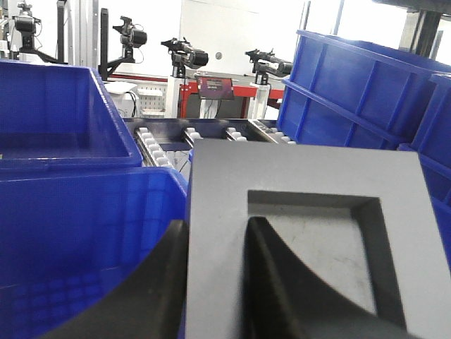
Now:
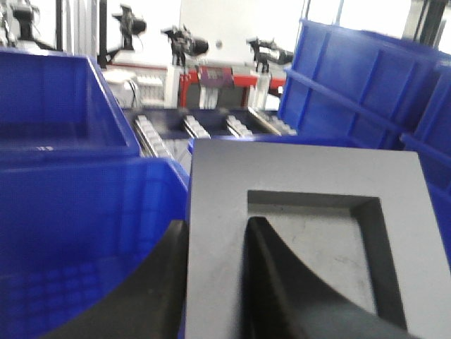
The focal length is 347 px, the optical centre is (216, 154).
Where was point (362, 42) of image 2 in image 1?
[359, 53]
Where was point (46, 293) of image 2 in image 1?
[49, 303]
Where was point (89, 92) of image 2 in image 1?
[92, 103]
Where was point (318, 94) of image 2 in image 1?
[317, 105]
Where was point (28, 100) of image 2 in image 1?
[31, 112]
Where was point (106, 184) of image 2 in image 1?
[109, 194]
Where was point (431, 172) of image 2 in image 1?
[429, 182]
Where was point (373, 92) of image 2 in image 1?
[370, 102]
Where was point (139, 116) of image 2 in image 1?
[140, 128]
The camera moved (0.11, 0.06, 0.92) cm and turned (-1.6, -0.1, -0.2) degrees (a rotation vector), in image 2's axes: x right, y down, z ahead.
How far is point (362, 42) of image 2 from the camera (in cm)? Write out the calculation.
In image 1: (359, 53)
Lens distortion: small
Corrected for the turn = (359, 53) rotated by (1.6, 0.1, 0.2) degrees = (361, 43)
Disparity in x = 361 − 362 = -1 px, too small to triangulate
Depth by eye ≈ 85.5 cm
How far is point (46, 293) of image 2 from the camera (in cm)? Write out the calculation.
In image 1: (49, 303)
Lens distortion: small
Corrected for the turn = (49, 303) rotated by (1.6, 0.1, 0.2) degrees = (51, 291)
Disparity in x = 51 − 46 = 5 px, too small to triangulate
Depth by eye ≈ 43.4 cm
